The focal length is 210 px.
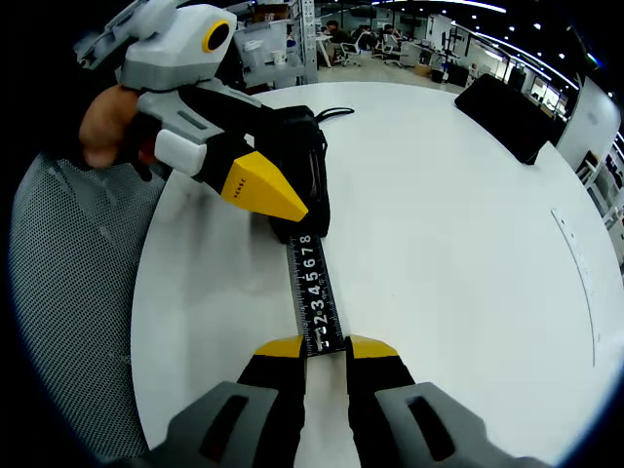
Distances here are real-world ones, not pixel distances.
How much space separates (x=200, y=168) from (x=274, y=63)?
110.2cm

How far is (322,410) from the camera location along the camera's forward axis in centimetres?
9.9

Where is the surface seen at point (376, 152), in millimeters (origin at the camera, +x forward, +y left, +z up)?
(223, -67, 102)

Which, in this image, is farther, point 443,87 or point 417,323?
point 443,87

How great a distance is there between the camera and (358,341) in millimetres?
95

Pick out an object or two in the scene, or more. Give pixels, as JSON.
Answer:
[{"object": "black tape measure case", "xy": [297, 186]}, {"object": "mesh chair", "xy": [68, 323]}]

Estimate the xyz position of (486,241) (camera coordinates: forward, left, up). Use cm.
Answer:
(15.4, -16.1, -0.2)

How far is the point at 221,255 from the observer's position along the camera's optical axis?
163 mm

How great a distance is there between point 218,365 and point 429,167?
282 millimetres

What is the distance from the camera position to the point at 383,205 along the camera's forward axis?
0.592 ft

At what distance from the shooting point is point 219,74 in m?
0.605

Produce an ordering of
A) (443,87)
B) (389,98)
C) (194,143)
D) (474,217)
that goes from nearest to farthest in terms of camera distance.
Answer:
(194,143) → (474,217) → (389,98) → (443,87)

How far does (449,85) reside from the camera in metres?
2.742

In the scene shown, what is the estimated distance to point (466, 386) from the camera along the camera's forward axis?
9.3 centimetres

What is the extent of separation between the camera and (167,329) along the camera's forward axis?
128 millimetres

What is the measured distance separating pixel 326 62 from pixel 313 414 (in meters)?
4.795

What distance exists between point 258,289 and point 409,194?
0.526ft

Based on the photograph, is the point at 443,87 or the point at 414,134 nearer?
the point at 414,134
